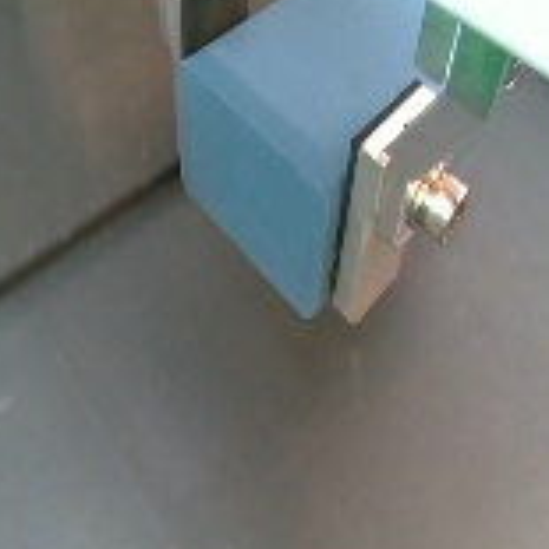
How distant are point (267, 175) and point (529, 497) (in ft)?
0.37

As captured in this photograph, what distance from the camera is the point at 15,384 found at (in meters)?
0.17

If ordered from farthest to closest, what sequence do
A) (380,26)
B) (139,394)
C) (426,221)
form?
(139,394) > (380,26) > (426,221)

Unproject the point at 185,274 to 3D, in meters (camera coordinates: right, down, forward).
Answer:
(-0.032, 0.000, 0.200)

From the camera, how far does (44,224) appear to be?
0.616 feet

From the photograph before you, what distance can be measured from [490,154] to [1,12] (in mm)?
196

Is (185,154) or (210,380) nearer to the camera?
(185,154)

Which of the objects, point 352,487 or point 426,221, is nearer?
point 426,221

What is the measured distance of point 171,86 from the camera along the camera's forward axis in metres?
0.21

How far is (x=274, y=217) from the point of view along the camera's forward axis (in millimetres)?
133

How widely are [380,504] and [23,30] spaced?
16.2 cm

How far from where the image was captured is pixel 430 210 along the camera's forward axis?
11.3 cm

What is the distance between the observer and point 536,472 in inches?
6.88

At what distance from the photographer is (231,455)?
168 millimetres

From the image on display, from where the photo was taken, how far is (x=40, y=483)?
158mm

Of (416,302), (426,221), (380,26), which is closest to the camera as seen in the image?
(426,221)

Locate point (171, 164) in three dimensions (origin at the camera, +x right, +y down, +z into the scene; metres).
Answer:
(-0.040, -0.032, 0.214)

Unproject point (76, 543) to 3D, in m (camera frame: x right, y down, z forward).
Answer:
(-0.056, 0.057, 0.150)

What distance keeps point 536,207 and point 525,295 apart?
1.51 inches

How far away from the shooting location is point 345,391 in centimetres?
18.2

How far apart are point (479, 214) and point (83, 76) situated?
15.7 cm

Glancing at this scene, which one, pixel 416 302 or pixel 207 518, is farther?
pixel 416 302

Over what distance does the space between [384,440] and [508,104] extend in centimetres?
15.1
